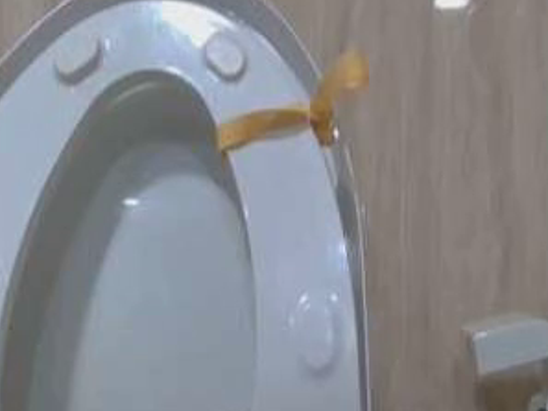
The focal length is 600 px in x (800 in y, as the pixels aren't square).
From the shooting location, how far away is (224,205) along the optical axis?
57.8 centimetres

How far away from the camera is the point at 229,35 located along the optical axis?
21.69 inches

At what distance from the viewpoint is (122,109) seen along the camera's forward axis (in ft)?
1.85

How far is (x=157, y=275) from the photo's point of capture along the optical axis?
0.57 metres

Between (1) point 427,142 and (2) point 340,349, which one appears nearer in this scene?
(2) point 340,349

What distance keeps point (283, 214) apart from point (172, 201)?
13.5cm

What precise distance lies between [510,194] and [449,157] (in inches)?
3.62

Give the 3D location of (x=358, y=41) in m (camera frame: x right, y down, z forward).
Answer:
(0.121, -0.172, 0.831)

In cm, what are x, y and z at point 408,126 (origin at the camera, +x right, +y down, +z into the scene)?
(18.8, -8.3, 81.0)

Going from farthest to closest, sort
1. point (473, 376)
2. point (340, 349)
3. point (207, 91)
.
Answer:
1. point (473, 376)
2. point (207, 91)
3. point (340, 349)

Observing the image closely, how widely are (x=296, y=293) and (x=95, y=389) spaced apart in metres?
0.21

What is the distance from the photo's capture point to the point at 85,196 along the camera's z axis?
22.14 inches

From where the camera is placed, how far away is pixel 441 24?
0.82m

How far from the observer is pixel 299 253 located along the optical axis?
48.2 centimetres

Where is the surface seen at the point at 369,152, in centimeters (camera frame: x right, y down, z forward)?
(13.4, -5.6, 81.2)

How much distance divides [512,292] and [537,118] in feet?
0.61

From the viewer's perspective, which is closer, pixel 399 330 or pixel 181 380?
pixel 181 380

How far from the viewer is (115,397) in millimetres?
554

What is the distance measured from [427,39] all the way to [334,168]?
384 mm

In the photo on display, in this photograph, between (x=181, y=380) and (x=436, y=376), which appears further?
(x=436, y=376)

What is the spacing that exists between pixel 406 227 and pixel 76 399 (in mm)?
438

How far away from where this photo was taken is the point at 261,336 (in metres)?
0.47

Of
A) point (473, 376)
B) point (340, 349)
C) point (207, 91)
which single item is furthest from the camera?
point (473, 376)
